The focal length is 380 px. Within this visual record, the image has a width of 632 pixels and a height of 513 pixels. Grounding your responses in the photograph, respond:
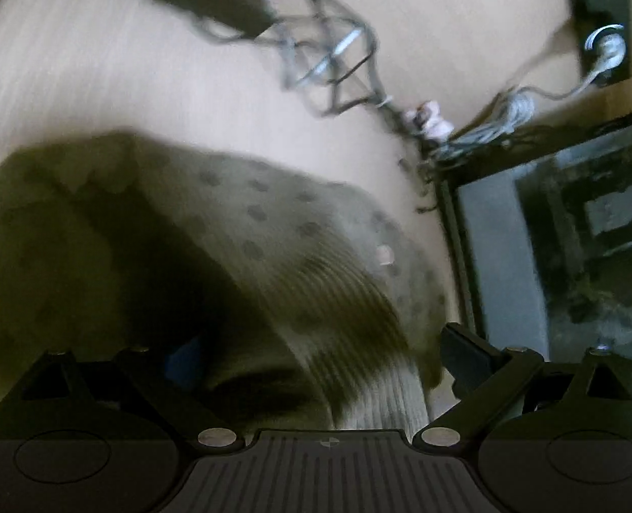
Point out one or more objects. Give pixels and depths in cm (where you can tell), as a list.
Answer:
- dark glass box [591,246]
- pale tabletop [125,53]: 18.7 cm

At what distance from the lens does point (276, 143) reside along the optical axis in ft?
0.944

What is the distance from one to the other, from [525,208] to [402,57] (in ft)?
0.885

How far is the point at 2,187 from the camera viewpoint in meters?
0.123

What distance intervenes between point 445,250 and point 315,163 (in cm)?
28.8

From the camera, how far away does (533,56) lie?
0.376m

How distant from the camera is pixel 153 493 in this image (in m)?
0.047

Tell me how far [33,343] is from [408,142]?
50.4 cm

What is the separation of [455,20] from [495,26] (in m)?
0.052

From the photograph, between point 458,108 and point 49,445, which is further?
point 458,108

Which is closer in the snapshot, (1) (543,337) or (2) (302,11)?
(2) (302,11)

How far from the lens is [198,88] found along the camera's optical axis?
23.3cm

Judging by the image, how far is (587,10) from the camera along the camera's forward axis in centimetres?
27.2

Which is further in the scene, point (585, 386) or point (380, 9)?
point (380, 9)

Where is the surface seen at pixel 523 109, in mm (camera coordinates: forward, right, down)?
(441, 288, -201)

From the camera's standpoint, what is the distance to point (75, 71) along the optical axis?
15.9 cm

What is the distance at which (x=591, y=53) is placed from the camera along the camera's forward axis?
1.009 ft

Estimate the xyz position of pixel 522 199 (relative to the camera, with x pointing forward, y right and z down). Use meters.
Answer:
(0.477, 0.293, -0.077)
